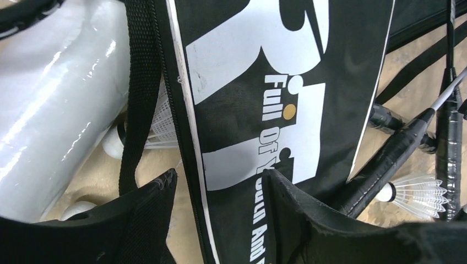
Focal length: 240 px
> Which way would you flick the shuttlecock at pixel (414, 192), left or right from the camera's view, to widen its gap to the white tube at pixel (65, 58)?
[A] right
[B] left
A
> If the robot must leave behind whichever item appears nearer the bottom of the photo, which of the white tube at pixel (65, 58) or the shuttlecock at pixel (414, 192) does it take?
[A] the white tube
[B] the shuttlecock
A
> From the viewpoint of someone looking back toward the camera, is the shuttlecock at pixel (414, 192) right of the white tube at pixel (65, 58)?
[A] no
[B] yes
A
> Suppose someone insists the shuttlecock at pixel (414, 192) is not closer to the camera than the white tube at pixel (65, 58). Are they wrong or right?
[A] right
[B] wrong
A
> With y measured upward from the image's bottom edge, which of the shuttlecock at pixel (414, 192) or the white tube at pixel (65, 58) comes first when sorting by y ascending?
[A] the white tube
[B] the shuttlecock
B
